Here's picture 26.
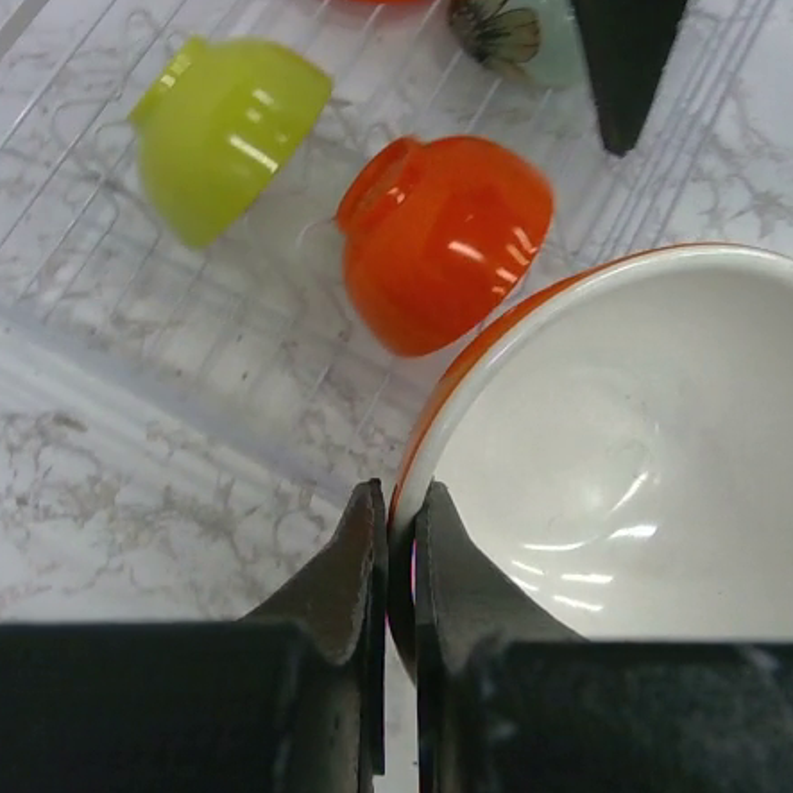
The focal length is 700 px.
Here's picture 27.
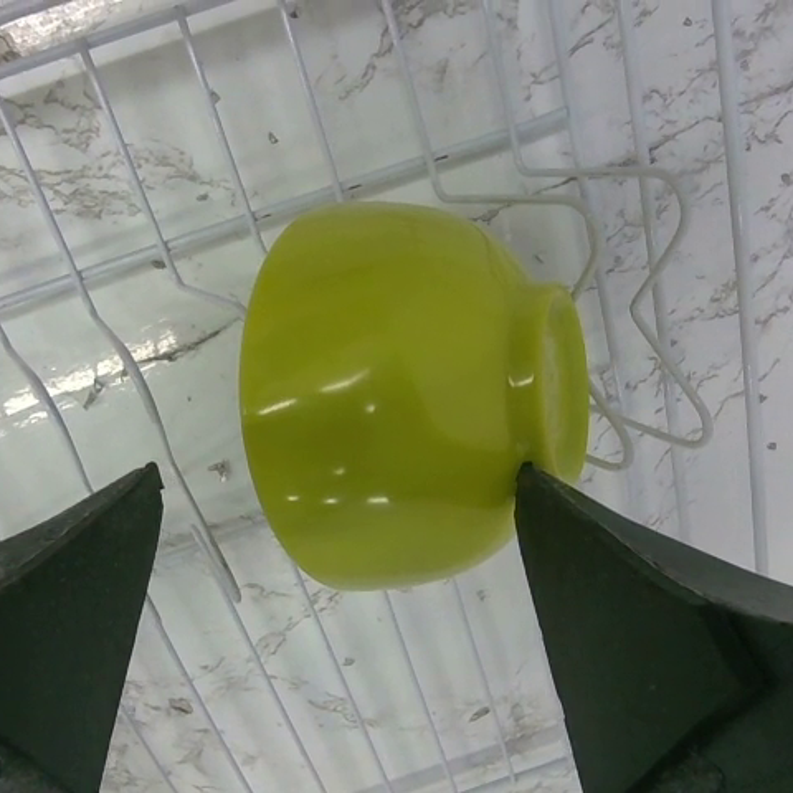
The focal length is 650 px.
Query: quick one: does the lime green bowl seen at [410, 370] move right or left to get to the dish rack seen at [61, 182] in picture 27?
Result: left
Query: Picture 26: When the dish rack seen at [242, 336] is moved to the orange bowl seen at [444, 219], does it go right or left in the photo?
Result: right
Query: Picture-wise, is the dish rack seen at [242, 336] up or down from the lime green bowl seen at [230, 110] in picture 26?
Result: down
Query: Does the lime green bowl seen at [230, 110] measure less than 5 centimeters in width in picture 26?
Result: no
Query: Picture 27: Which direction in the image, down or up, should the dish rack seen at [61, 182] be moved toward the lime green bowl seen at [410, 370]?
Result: down
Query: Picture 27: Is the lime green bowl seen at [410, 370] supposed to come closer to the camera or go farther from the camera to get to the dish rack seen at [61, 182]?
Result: farther
